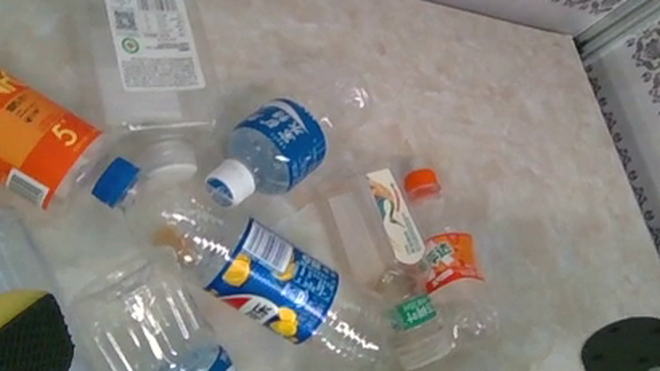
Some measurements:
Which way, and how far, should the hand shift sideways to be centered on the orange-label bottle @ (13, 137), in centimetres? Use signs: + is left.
+21.0
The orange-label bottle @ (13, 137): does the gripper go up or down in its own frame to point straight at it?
down
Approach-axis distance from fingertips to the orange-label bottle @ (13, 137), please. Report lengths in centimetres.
24.6
